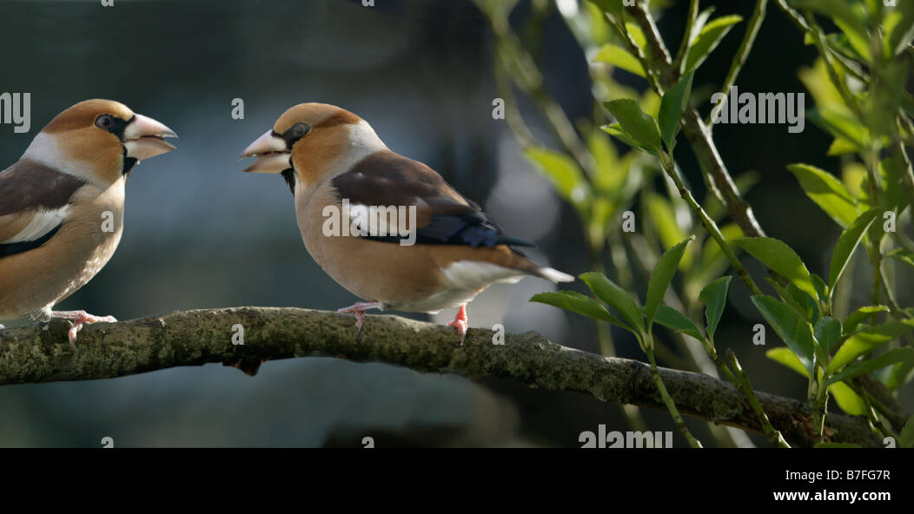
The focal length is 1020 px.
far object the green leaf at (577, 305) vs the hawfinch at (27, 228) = The hawfinch
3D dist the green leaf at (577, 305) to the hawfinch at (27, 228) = 25.2 cm
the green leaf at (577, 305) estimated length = 3.5 cm
